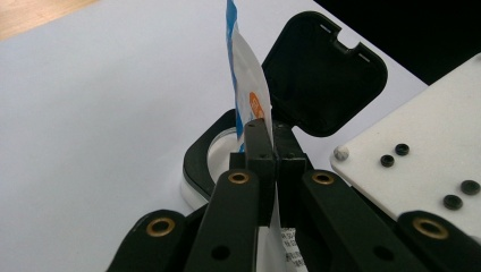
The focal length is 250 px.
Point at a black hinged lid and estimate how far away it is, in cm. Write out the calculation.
Pixel: (326, 77)
Opposite edges: (272, 46), (358, 111)
Apparent size = √((358 − 272)² + (111 − 46)²) = 108 px
Physical size ≈ 7.2 cm
Distance = focal length × physical size / apparent size = 250 × 7.2 / 108 = 16.7 cm
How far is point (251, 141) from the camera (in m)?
0.096
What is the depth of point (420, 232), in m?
0.057
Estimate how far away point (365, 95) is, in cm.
15.4
